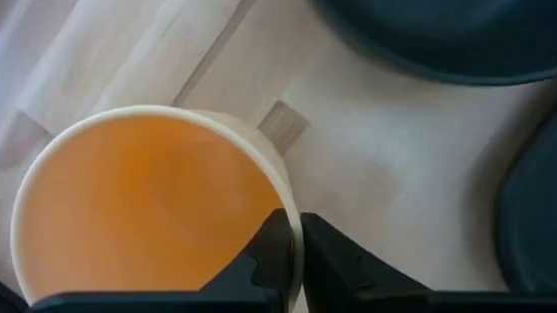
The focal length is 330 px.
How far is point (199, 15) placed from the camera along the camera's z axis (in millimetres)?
197

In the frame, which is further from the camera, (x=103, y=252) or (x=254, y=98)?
(x=254, y=98)

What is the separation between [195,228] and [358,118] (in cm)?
11.4

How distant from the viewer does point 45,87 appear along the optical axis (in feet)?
0.657

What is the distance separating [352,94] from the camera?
199mm

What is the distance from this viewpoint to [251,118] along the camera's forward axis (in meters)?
0.198

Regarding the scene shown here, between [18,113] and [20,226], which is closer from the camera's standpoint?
[20,226]

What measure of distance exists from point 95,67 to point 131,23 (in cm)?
3.6

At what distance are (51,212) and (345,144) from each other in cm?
15.2

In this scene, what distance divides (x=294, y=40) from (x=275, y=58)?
1.6 cm

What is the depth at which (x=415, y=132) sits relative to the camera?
19.9 cm

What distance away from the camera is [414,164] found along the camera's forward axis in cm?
19.9

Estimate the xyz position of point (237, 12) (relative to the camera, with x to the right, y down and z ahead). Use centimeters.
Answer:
(-2.5, -8.7, 19.7)

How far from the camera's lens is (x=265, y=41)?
198 millimetres

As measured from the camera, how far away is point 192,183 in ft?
0.526

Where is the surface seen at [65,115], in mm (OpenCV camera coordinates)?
(-135, -26, 200)

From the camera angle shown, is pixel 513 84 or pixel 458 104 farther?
pixel 458 104

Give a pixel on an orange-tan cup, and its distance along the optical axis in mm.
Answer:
(141, 204), 149 mm
